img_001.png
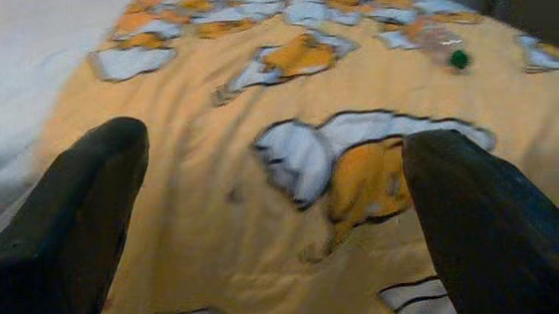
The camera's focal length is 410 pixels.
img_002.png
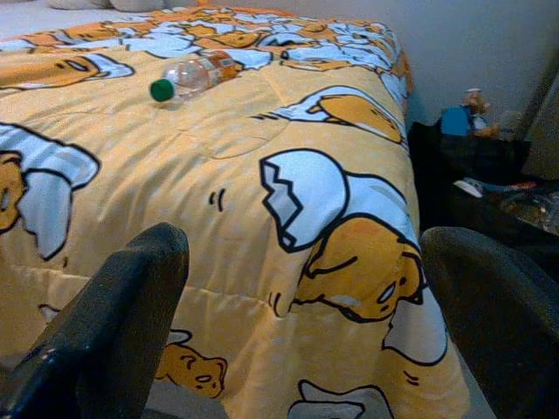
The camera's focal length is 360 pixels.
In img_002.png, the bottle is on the left.
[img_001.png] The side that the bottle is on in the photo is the right.
